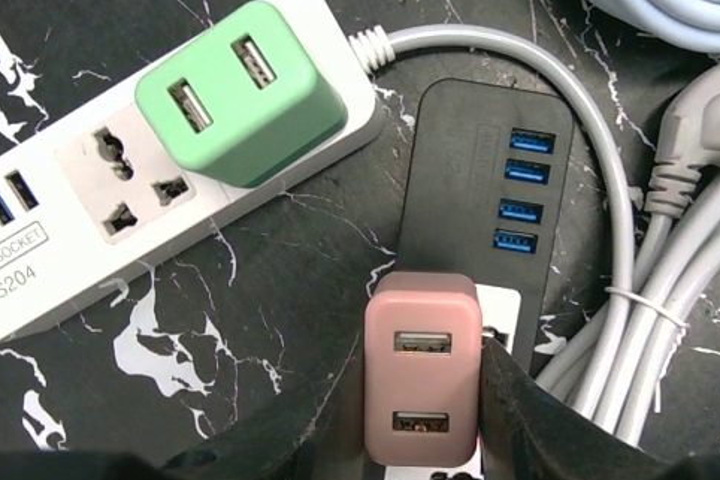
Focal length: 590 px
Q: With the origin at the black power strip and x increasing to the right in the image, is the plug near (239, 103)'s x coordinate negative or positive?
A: negative
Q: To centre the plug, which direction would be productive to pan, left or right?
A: left
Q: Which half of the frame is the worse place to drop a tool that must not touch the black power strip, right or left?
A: right
